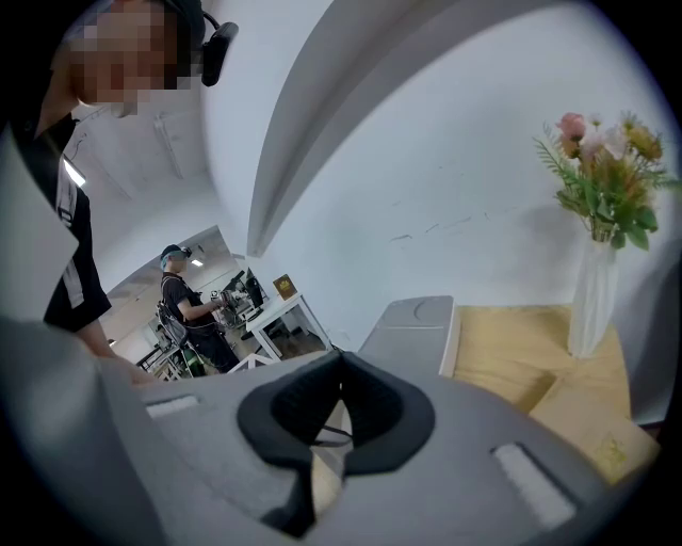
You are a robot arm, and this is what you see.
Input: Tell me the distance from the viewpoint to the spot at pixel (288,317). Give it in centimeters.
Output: 272.6
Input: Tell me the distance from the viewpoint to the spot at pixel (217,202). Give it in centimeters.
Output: 224.0
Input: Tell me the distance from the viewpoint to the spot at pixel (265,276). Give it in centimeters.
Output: 259.7
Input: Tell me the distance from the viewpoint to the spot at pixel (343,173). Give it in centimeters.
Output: 51.3
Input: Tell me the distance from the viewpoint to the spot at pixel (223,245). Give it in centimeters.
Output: 526.4
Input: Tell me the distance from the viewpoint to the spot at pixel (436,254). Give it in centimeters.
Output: 41.7
